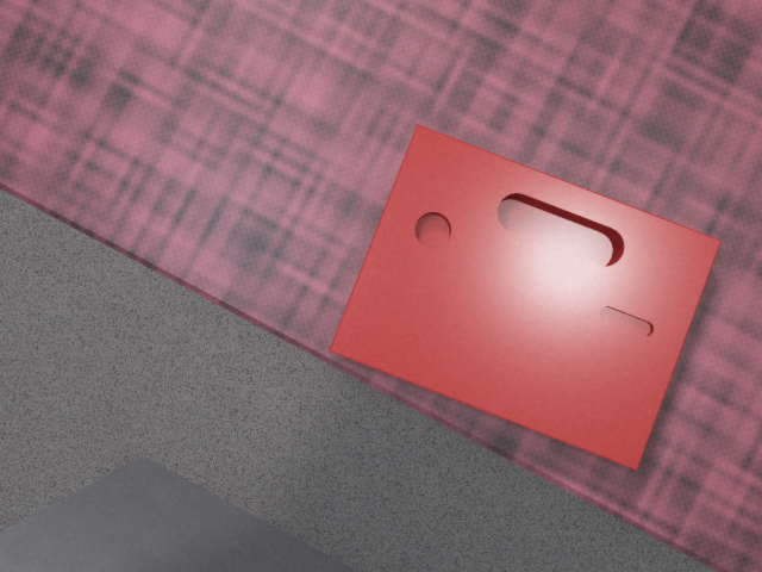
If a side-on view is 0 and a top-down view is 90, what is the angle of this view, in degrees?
87

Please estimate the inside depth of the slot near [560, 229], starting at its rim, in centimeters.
1.3

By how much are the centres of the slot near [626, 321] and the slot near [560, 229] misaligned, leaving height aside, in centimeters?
3.5

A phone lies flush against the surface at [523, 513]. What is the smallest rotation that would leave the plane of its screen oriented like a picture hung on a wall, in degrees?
90

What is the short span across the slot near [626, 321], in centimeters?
0.5

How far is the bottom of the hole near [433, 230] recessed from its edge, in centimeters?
0.6

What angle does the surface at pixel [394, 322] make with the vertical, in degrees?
90

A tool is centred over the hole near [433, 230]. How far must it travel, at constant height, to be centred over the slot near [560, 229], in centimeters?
4.0

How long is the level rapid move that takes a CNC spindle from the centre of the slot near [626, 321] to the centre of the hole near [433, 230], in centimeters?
6.6

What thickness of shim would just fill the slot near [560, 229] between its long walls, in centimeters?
1.3

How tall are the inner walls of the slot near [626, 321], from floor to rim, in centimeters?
0.3

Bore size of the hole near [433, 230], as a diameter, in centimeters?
1.1

